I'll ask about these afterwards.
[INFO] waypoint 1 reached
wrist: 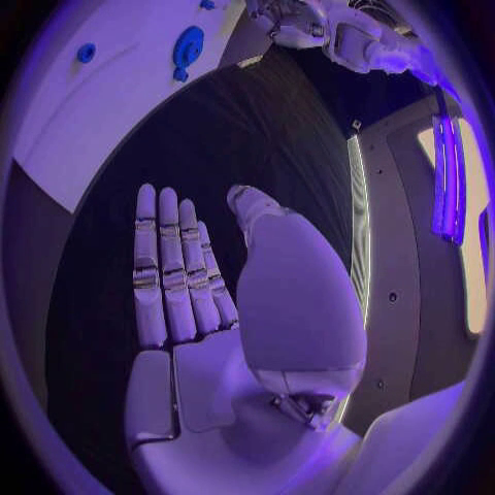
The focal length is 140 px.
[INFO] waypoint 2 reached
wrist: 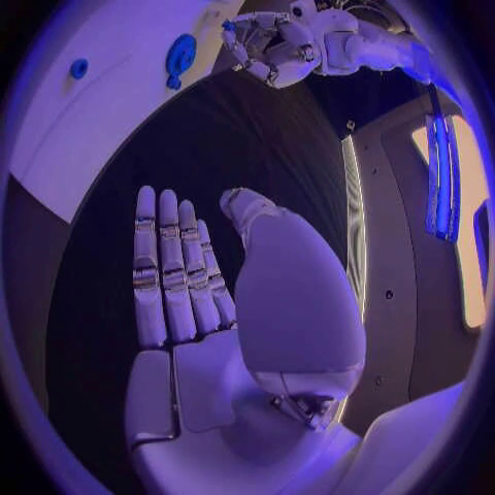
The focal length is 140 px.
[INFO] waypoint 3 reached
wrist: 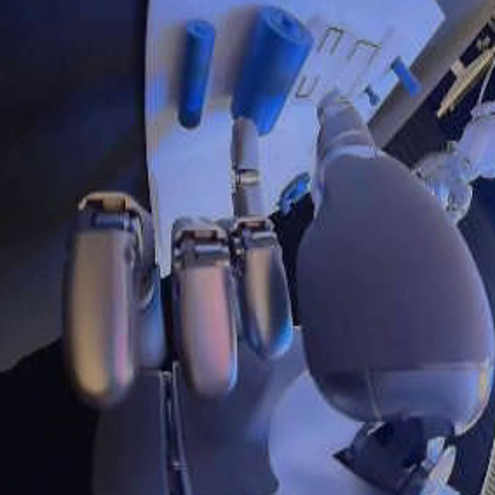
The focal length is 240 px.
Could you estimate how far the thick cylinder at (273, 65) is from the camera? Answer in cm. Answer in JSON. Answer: {"result_cm": 11.1}
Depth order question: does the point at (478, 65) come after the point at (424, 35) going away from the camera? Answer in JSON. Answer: {"result": true}
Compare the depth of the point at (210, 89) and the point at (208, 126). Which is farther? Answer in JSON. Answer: {"result": "point at (208, 126)"}
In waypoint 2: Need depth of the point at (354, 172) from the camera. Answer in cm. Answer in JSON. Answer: {"result_cm": 168.2}
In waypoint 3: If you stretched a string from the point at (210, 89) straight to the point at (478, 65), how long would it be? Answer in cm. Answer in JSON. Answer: {"result_cm": 176.6}
